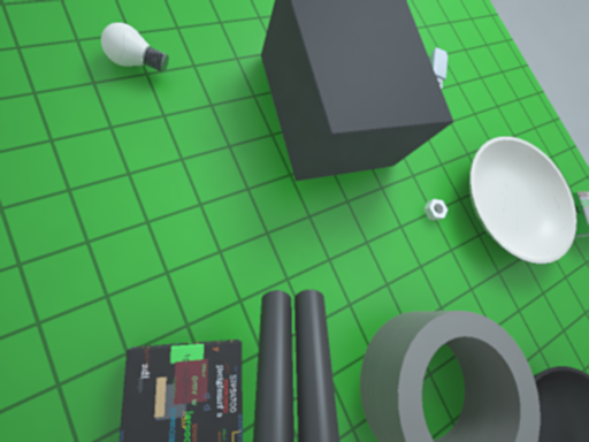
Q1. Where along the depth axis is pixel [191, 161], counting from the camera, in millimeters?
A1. Somewhere near 243mm.

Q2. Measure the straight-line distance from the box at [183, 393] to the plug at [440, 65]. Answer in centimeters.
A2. About 36.7cm apart.

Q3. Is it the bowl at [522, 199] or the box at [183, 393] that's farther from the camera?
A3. That's the bowl.

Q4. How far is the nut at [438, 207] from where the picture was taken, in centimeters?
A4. About 29.4cm from the camera.

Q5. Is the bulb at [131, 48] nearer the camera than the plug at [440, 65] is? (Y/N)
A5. Y

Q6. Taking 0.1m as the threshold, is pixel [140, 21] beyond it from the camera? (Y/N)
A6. Y

